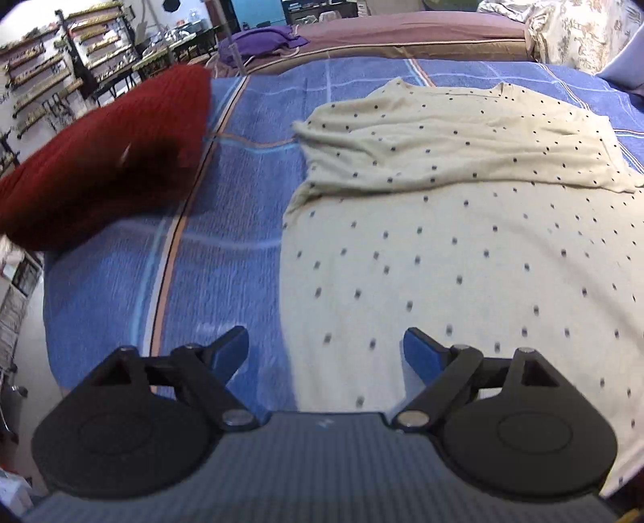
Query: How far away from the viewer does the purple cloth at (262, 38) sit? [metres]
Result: 0.75
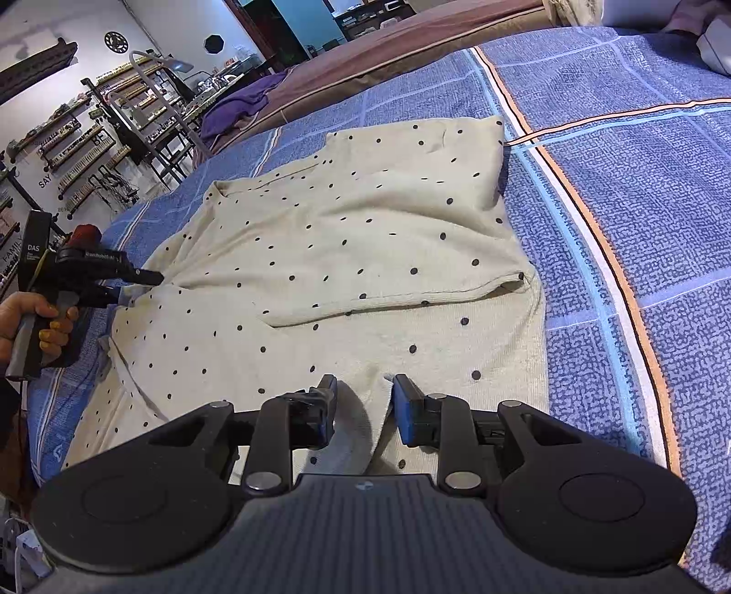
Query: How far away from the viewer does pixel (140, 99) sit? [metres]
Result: 3.15
